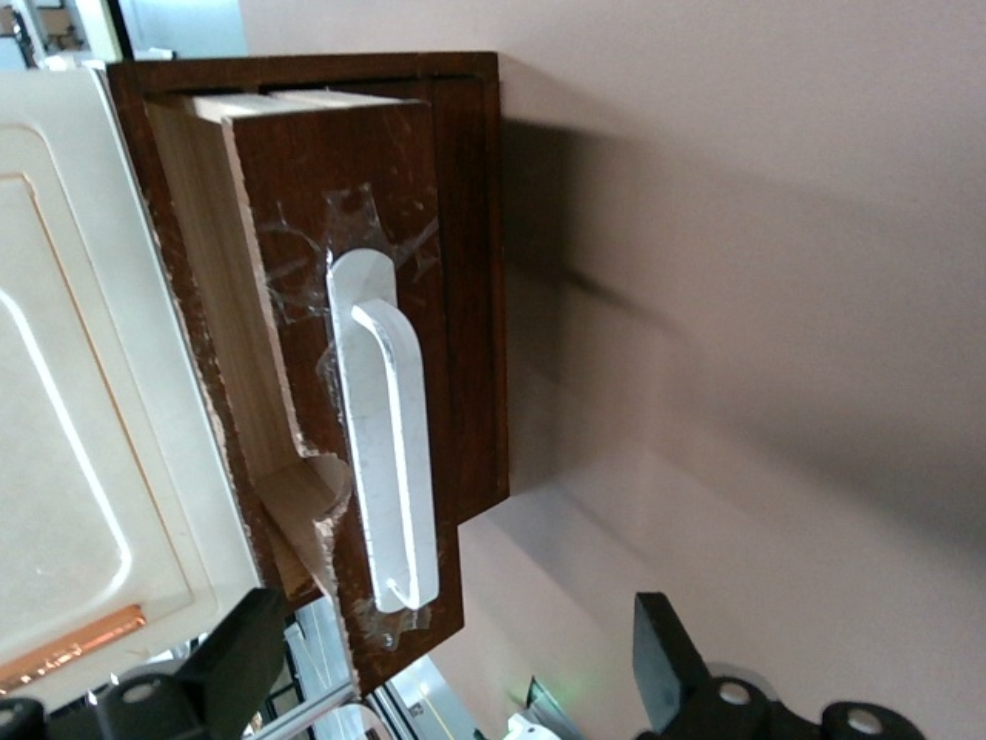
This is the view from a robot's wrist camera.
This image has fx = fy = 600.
The handle located at x=378, y=350 — left of the gripper or not?
yes
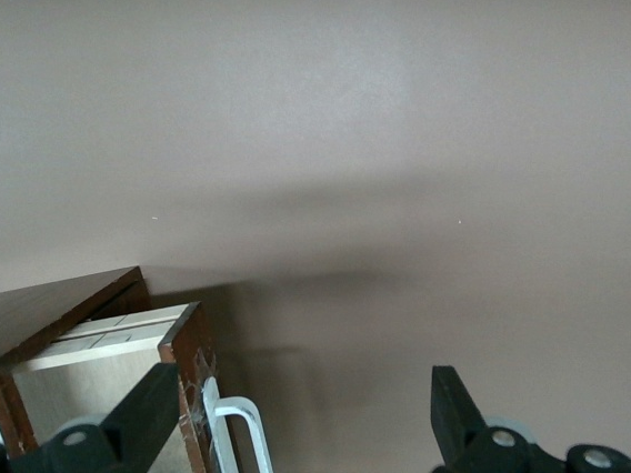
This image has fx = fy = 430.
The white loop bar handle located at x=217, y=406 — left of the gripper or not?
yes
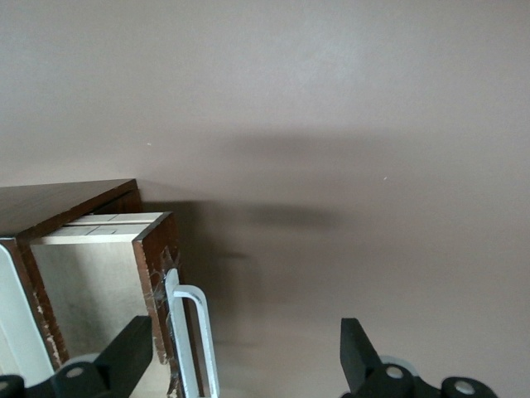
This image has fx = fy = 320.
The white loop bar handle — left of the gripper or not?
yes
